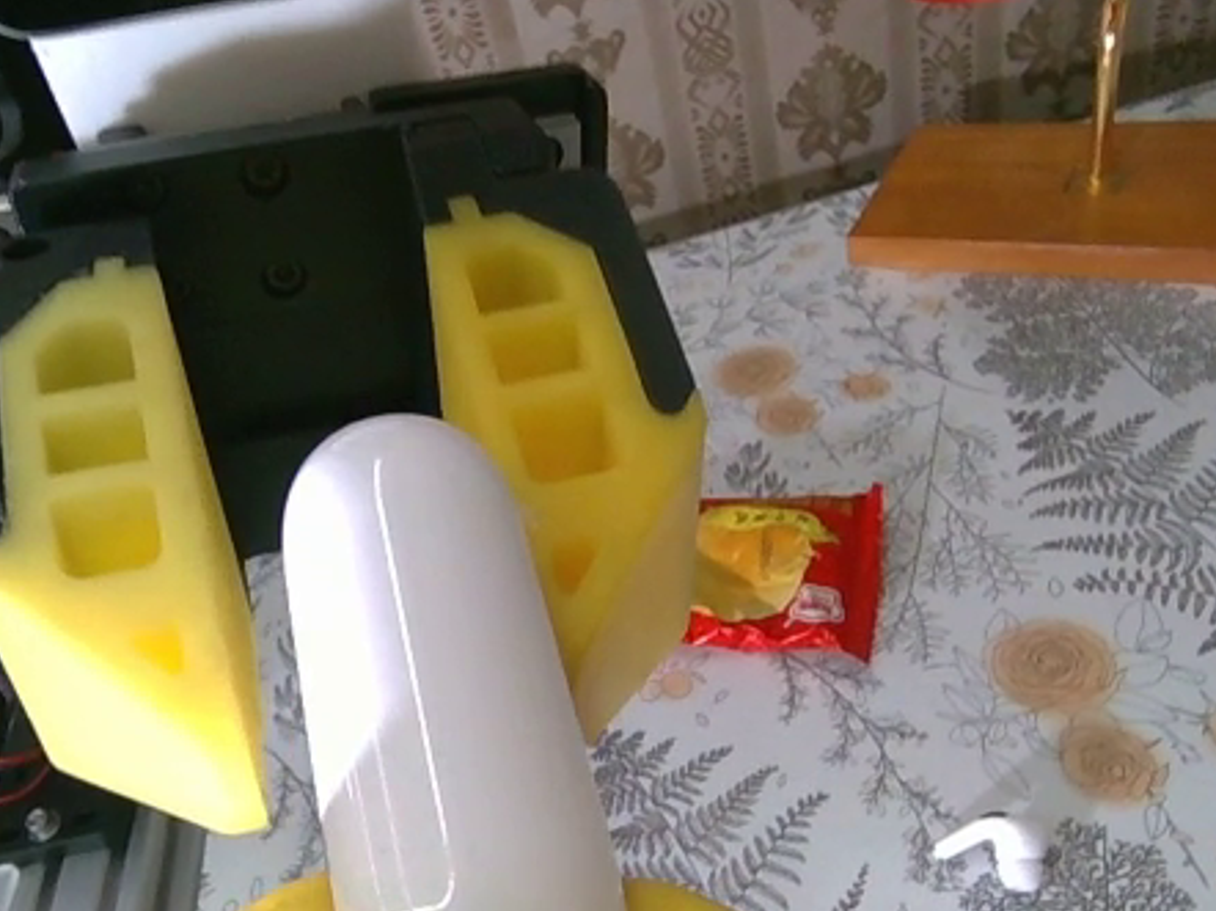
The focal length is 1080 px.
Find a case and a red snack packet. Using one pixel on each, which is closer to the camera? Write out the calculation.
Case: at (438, 763), depth ≈ 7.9 cm
Red snack packet: at (782, 576), depth ≈ 41.3 cm
Compare the depths: 7.9 < 41.3
Closer: case
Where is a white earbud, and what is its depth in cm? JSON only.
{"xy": [994, 838], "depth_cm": 32.1}
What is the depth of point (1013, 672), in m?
0.371
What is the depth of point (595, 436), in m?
0.119
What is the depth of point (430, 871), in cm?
7.6
